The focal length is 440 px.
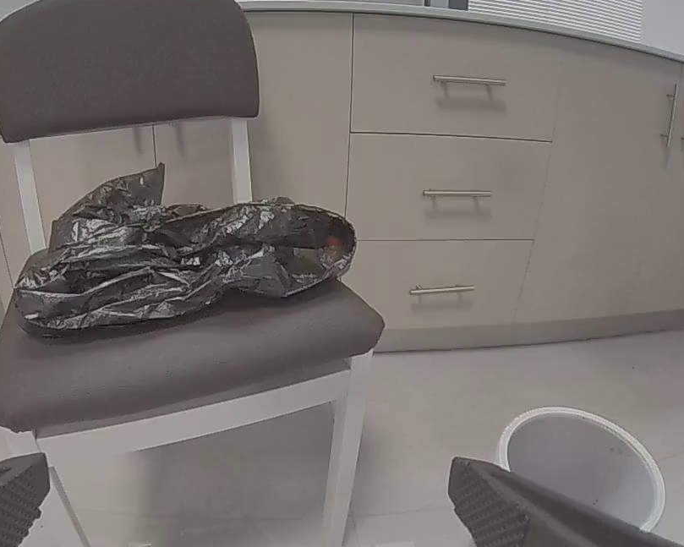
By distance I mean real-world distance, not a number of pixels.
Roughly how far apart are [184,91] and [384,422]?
2.451 ft

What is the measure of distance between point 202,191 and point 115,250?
453mm

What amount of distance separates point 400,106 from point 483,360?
687 millimetres

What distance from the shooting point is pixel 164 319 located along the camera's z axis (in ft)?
1.222

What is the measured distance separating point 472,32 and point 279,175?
1.537 ft

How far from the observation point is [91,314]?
1.064 ft

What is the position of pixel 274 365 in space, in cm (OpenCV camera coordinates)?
(-5.6, 7.9, 36.8)

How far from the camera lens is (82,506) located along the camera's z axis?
61.7cm

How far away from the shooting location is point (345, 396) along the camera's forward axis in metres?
0.465

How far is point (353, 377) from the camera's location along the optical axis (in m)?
0.457

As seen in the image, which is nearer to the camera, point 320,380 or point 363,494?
point 320,380

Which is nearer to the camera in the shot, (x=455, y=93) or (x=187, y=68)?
(x=187, y=68)

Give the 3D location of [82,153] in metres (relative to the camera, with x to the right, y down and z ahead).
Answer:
(-0.499, -0.237, 0.730)

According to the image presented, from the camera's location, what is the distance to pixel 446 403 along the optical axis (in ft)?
3.245

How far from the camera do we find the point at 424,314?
3.416 ft

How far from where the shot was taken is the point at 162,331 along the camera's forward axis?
35.5 cm

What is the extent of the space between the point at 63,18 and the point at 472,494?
2.146 ft

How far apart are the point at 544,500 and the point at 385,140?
2.692 feet

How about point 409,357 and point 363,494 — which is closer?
point 363,494

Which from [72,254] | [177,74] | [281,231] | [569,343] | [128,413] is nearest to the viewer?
[128,413]

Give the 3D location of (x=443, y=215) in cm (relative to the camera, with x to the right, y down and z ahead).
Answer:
(21.7, -12.2, 93.3)

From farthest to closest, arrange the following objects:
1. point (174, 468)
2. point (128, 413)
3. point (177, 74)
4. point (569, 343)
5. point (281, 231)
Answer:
point (569, 343) → point (174, 468) → point (177, 74) → point (281, 231) → point (128, 413)

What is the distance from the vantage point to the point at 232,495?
0.707 meters
